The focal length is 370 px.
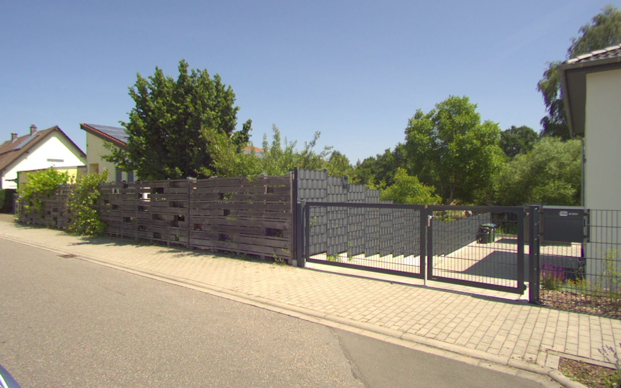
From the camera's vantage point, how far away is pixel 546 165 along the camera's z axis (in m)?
29.3

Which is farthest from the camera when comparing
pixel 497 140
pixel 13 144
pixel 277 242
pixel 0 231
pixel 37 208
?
pixel 13 144

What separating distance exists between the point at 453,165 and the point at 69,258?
29.7m

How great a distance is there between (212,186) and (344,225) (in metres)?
3.43

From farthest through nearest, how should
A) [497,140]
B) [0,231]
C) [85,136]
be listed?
[497,140] > [85,136] > [0,231]

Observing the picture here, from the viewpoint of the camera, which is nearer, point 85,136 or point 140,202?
point 140,202

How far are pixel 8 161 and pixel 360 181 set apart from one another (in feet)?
130

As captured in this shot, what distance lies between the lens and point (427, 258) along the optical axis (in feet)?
48.4

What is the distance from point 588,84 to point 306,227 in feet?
24.7

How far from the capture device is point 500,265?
1633cm

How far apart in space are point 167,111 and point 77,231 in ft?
20.6

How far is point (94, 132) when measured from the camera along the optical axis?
70.6 ft

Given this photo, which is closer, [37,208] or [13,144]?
[37,208]

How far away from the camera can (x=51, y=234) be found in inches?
536

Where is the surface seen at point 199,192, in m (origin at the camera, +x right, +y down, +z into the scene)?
(-2.89, -0.02, 9.44)

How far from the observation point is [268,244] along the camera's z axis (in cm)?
795

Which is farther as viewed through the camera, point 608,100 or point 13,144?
point 13,144

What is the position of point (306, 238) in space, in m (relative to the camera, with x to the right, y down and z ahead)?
(-0.09, 0.88, 7.52)

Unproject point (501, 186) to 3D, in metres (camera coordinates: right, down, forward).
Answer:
(16.37, -0.59, 32.77)

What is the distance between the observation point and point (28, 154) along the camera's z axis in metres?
35.7

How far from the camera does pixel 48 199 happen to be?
15880 millimetres

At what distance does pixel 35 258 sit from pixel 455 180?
33665mm

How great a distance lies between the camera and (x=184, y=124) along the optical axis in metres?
10.5
